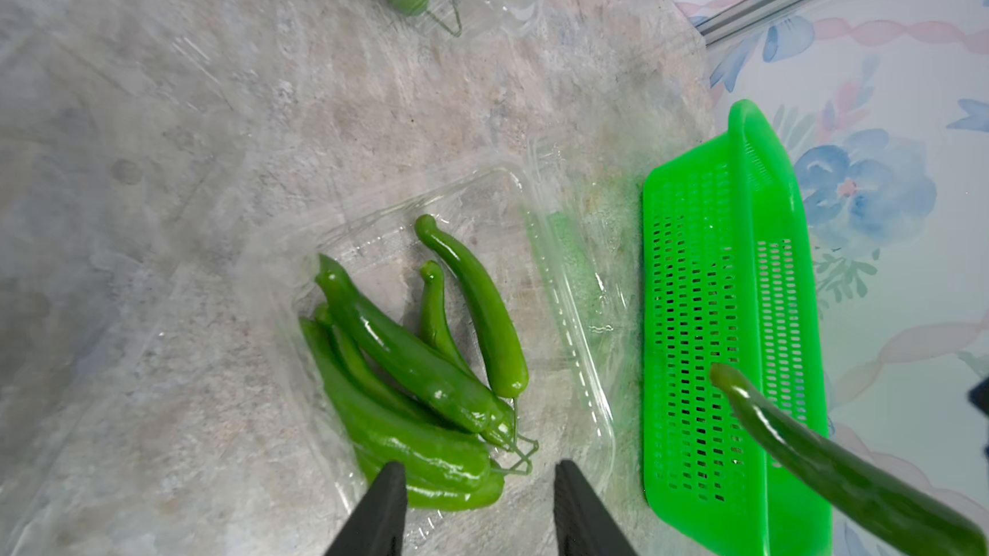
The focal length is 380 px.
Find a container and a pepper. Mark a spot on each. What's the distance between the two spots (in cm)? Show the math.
Container: pixel (487, 549), depth ≈ 21.4 cm
Pepper: pixel (499, 342), depth ≈ 20.3 cm
Offset across the image ≈ 11.1 cm
Depth offset = 21.4 - 20.3 = 1.1 cm
Straight-line distance = √(offset across the image² + depth offset²) = √(11.1² + 1.1²) = 11.2 cm
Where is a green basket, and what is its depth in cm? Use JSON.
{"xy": [731, 297], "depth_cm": 28.6}
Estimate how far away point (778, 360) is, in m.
0.44
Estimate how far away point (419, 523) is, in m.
0.19
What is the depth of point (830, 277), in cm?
53.6
